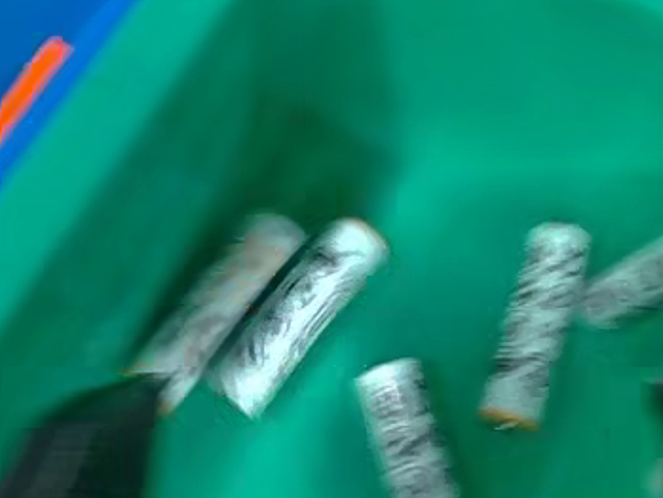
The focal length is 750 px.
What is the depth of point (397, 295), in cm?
18.5
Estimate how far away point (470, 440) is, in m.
0.177
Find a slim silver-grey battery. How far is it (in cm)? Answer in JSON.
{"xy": [396, 407], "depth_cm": 17.1}
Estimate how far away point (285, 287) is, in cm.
16.8
